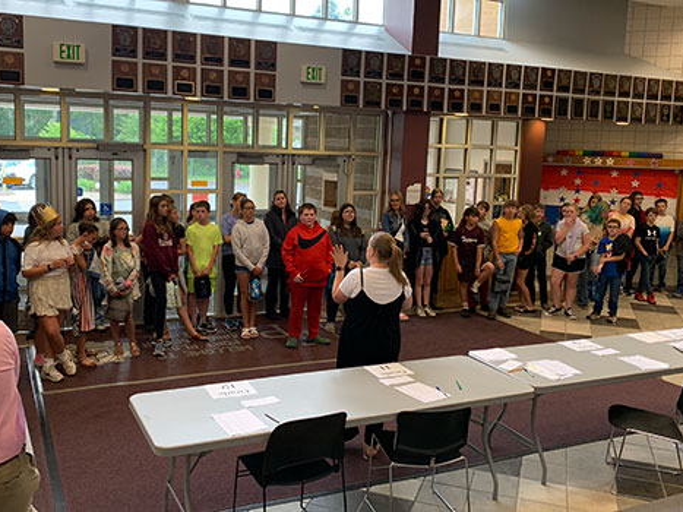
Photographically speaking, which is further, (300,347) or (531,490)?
(300,347)

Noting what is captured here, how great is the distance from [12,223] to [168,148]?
2.85 m

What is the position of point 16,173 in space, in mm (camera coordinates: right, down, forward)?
(-3796, -967, 7936)

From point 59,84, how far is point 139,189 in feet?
5.20

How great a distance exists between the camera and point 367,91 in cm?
962

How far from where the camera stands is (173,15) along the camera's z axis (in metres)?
9.06

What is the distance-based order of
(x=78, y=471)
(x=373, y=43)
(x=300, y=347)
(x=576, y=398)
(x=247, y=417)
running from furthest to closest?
1. (x=373, y=43)
2. (x=300, y=347)
3. (x=576, y=398)
4. (x=78, y=471)
5. (x=247, y=417)

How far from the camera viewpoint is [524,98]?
10.9m

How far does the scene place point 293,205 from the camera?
31.9ft

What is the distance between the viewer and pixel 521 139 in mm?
11435

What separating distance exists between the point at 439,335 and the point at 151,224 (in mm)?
3808

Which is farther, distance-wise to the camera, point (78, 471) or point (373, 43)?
point (373, 43)

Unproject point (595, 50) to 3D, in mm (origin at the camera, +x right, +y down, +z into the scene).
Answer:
(4594, -3718, 12850)

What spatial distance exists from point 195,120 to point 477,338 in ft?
14.8

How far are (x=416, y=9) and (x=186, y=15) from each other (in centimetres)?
324

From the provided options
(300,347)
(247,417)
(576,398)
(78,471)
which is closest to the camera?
(247,417)

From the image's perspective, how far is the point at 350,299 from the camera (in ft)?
16.4

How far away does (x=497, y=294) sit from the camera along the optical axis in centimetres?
985

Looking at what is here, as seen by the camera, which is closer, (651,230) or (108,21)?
(108,21)

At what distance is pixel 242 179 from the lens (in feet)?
30.6

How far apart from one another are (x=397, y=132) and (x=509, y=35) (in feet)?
11.5

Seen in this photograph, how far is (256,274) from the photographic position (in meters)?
8.36

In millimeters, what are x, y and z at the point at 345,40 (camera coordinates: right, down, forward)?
(60, -3128, 10097)
